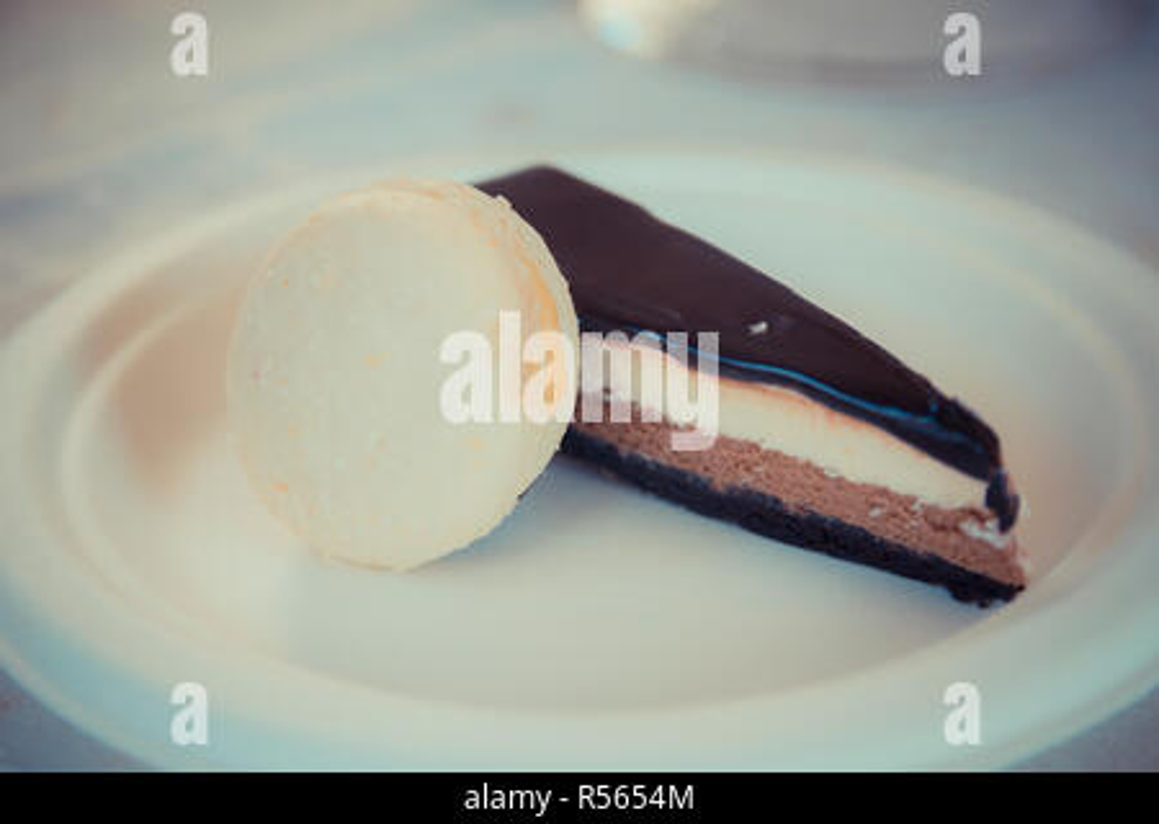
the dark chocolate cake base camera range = 227 mm
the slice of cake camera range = 221 mm
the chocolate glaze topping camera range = 223 mm
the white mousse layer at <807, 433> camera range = 221 mm
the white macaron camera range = 207 mm
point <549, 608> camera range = 213 mm
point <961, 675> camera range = 180 mm
